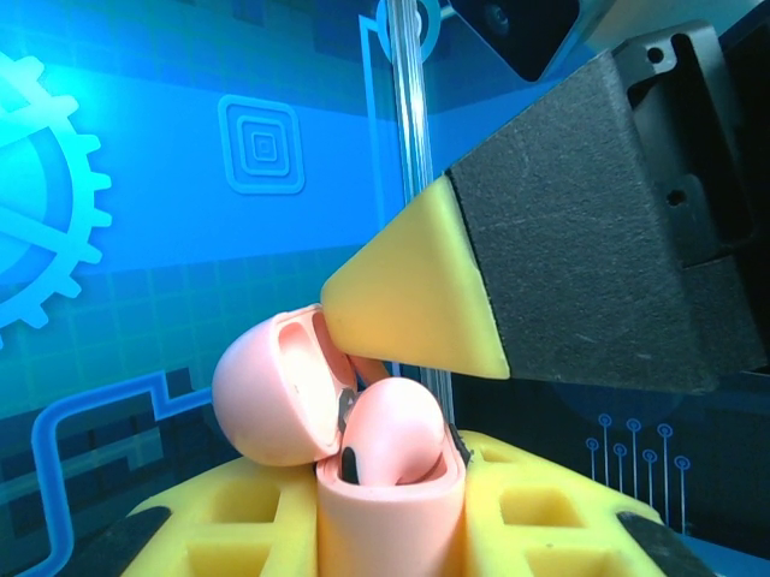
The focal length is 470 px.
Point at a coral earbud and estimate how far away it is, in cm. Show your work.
Location: (394, 435)
Edge pixels: (345, 427), (443, 438)
Span in pixels = sqrt((443 - 345)^2 + (438 - 427)^2) = 99 px
True span ≈ 1.5 cm
Depth = focal length * true span / span in pixels = 470 * 1.5 / 99 = 7.1 cm
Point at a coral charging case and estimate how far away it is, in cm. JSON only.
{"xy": [388, 511], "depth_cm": 6.1}
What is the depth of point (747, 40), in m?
0.080
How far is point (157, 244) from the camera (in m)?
0.483
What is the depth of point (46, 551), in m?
0.407
